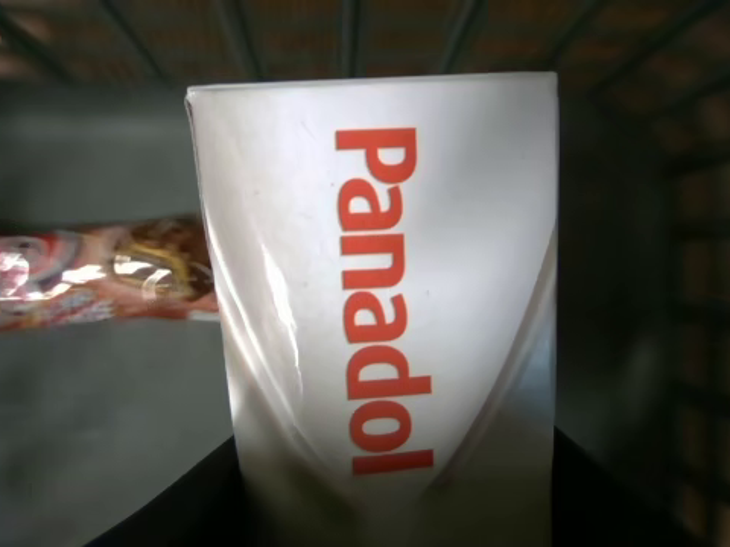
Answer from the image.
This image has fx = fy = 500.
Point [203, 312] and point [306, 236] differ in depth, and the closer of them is point [306, 236].
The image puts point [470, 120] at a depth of 6.5 centimeters.
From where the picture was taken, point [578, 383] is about 22.2 centimeters away.
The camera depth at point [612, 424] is 22.2 centimeters.
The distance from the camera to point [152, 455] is 21.6 centimeters.
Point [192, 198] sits 21.2 centimeters from the camera.
